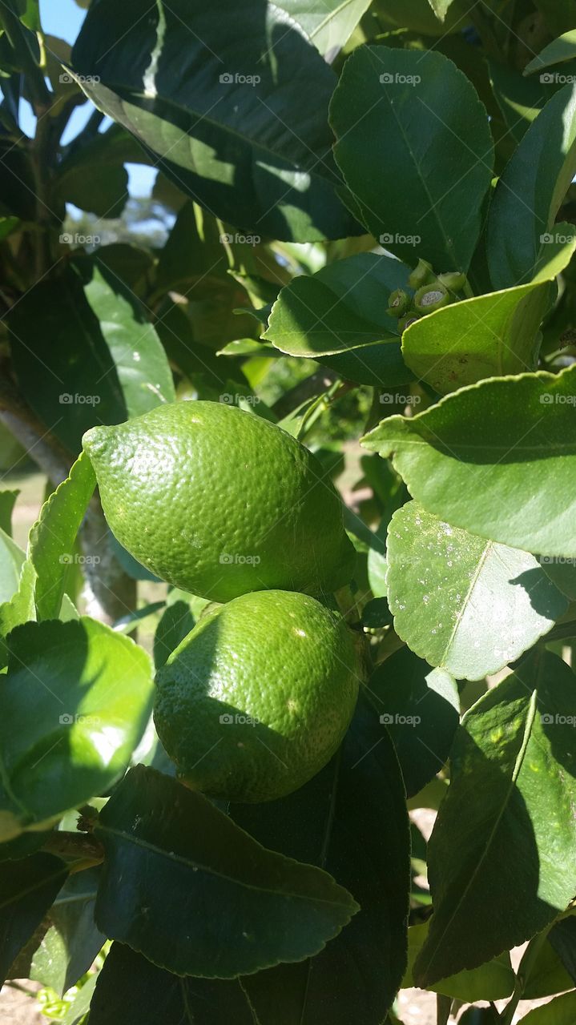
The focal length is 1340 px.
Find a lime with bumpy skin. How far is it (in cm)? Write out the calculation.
Location: (220, 502)
Edges: (83, 441), (352, 560)
Apparent size = √((352 - 83)² + (560 - 441)²) = 294 px
Actual size ≈ 8.7 cm
Depth = focal length × actual size / apparent size = 1340 × 8.7 / 294 = 39.7 cm
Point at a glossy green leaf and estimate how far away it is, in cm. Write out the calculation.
Location: (206, 886)
Edges: (95, 830), (323, 944)
Apparent size = √((323 - 95)² + (944 - 830)²) = 255 px
Actual size ≈ 7.2 cm
Depth = focal length × actual size / apparent size = 1340 × 7.2 / 255 = 37.8 cm
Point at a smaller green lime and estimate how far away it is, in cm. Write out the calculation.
Location: (259, 695)
Edges: (189, 785), (326, 607)
Apparent size = √((326 - 189)² + (785 - 607)²) = 225 px
Actual size ≈ 6.2 cm
Depth = focal length × actual size / apparent size = 1340 × 6.2 / 225 = 36.9 cm
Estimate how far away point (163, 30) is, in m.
0.512
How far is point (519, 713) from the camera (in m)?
0.443
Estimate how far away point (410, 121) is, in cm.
42.8
